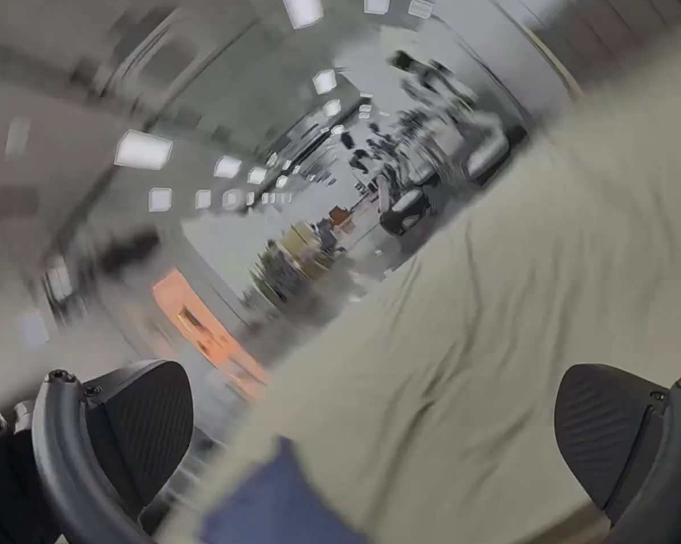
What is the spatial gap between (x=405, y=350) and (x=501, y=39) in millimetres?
3333

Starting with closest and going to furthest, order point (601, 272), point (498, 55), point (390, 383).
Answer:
point (601, 272) < point (390, 383) < point (498, 55)

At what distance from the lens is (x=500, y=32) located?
234.2 cm

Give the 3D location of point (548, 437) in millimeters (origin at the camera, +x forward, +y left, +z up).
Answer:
(297, -226, -204)

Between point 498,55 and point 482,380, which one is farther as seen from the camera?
point 498,55

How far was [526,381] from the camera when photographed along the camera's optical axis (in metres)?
0.39

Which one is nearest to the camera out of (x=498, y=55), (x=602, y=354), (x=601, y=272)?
(x=602, y=354)

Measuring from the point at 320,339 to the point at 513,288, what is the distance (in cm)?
78.0

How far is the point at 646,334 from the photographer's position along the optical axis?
0.28 metres

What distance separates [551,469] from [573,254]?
1.417 ft

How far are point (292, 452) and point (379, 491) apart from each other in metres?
0.28

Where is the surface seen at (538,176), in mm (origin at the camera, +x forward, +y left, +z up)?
(1014, -733, 330)

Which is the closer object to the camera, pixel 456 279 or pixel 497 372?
pixel 497 372

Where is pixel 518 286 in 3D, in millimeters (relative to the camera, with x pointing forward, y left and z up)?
(602, -362, -41)

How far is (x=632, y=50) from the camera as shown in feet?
2.09

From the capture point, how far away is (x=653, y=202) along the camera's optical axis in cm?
41.1

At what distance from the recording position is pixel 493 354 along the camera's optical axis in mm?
497

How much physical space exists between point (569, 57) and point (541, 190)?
2.525 feet

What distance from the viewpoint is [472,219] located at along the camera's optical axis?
1201 mm

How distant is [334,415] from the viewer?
26.42 inches

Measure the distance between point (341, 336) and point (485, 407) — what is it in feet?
2.31

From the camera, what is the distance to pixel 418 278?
1.09 m
